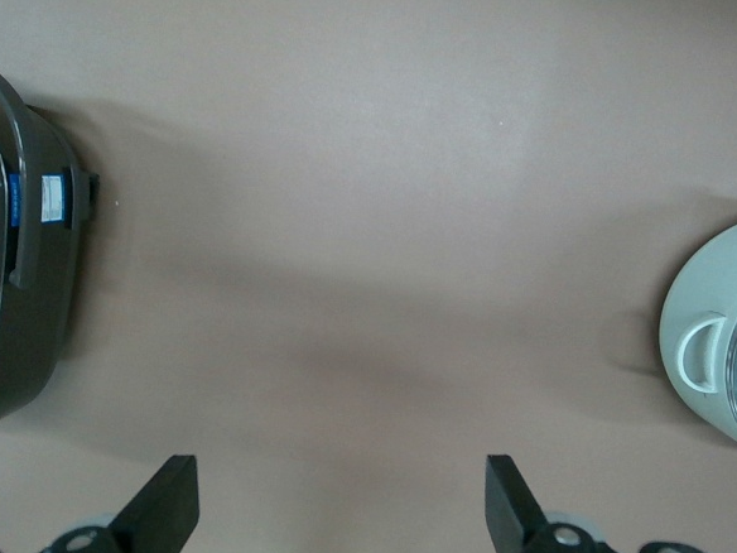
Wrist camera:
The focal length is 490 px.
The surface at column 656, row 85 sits 51 cm from the camera.
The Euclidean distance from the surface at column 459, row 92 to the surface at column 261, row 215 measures 26 cm.
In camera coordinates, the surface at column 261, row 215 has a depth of 56 cm.
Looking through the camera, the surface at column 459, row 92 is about 52 cm away.
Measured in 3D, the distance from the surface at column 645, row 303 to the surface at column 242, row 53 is 53 cm.
